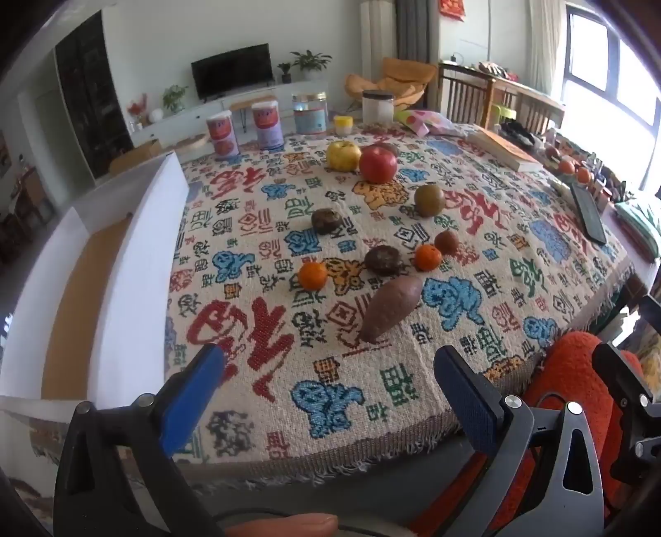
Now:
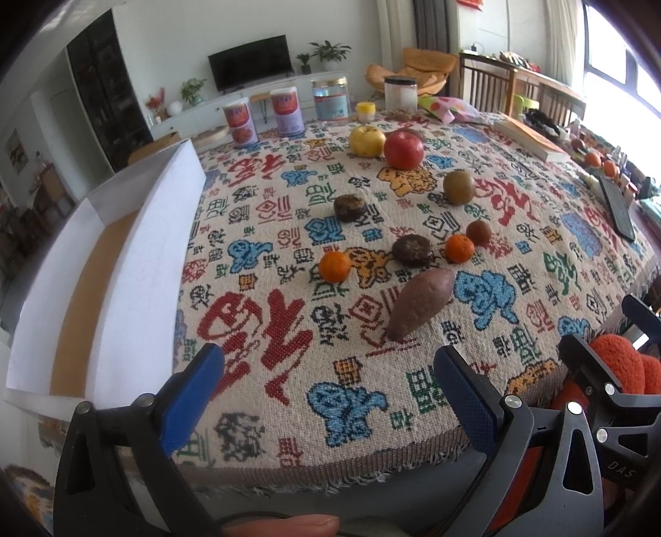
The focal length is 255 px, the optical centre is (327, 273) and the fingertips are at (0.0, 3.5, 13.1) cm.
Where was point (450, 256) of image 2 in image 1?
[419, 264]
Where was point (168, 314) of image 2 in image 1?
[158, 322]
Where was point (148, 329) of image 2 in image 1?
[142, 335]
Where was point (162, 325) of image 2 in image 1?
[153, 332]
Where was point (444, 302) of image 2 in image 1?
[413, 306]
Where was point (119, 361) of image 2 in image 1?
[116, 364]
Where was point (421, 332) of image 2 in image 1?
[392, 333]
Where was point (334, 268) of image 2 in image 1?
[312, 277]
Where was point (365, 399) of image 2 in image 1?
[344, 394]
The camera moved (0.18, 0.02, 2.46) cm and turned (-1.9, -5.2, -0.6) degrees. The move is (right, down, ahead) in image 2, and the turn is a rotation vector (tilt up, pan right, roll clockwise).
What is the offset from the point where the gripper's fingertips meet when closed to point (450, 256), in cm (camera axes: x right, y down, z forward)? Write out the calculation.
Match in image 1: (419, 264)
Lens distortion: small
With the camera's turn undone = (419, 264) rotated by (1.9, 5.2, 0.6) degrees = (446, 256)
Parallax in x = 446 - 450 = -4 px, too small to triangulate
Depth ≈ 24.8 cm
Right of the camera ≈ 13.1 cm
Down from the camera ≈ -1.8 cm
From the fingertips = (right, down, depth) - fingertips = (13.1, -1.8, 24.8) - (0.0, 3.5, 13.1) = (13.1, -5.3, 11.7) cm
Between the fingers? no
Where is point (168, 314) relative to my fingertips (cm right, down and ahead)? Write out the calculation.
Match in image 1: (158, 322)
Lens distortion: too large to triangulate
Depth ≈ 23.9 cm
Right of the camera ≈ -17.5 cm
Down from the camera ≈ 4.6 cm
From the fingertips = (right, down, depth) - fingertips = (-17.5, 4.6, 23.9) - (0.0, 3.5, 13.1) = (-17.5, 1.1, 10.8) cm
Between the fingers? no
